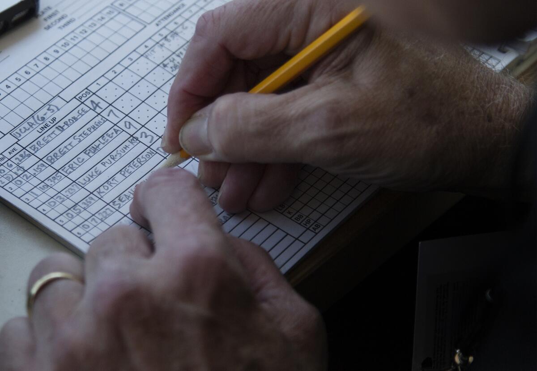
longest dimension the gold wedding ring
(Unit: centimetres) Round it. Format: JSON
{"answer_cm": 2}
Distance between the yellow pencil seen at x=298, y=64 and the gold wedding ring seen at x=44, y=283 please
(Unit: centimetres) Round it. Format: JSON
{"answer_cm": 16}
